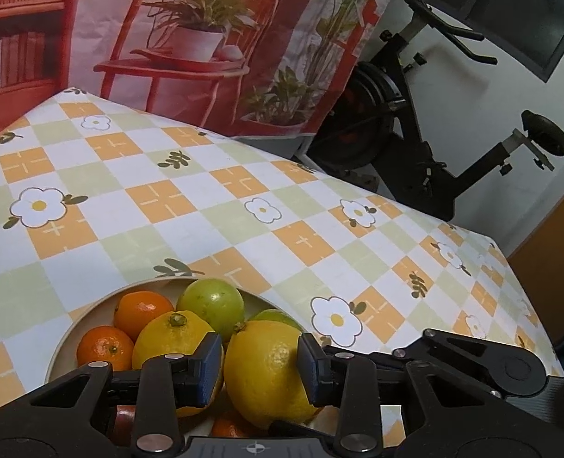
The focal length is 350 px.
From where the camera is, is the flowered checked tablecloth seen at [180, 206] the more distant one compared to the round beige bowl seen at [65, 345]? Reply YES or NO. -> YES
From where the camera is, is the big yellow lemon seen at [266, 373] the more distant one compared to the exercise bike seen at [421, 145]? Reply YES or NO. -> NO
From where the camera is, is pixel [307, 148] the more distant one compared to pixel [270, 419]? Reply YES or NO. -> YES
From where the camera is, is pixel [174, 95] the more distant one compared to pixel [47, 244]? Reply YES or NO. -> YES
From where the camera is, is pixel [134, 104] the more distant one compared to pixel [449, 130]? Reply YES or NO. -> NO
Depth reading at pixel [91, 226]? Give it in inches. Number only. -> 10.6
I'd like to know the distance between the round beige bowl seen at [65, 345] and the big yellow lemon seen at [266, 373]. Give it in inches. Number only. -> 4.9
